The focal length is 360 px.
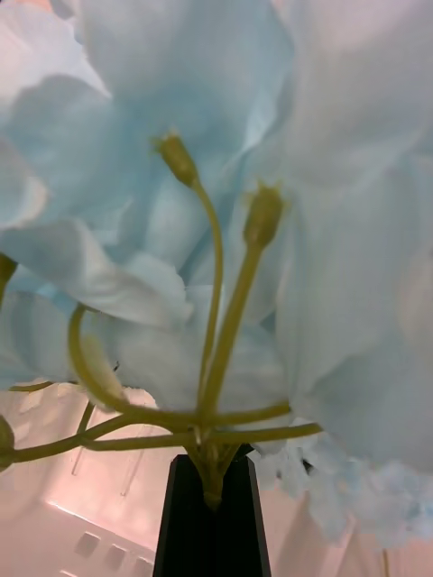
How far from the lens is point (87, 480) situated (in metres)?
0.311

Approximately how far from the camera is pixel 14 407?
9.50 inches

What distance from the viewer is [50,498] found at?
312mm

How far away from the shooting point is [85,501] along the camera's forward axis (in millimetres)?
310

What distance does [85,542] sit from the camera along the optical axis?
0.956 ft

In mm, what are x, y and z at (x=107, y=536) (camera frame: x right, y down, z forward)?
(-92, 215, 303)

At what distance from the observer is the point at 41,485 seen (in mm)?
310

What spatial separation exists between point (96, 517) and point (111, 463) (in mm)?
50

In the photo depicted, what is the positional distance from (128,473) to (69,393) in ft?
0.288

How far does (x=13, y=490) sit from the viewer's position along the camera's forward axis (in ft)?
0.919

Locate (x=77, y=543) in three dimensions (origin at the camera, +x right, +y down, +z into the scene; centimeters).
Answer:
(-11.3, 21.0, 28.8)

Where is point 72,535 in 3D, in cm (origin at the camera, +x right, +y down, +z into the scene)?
(-11.9, 20.7, 29.4)

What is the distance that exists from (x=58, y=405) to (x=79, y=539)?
11.4 cm

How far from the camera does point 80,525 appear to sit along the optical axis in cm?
30.5

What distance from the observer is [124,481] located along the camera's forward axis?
30.8cm
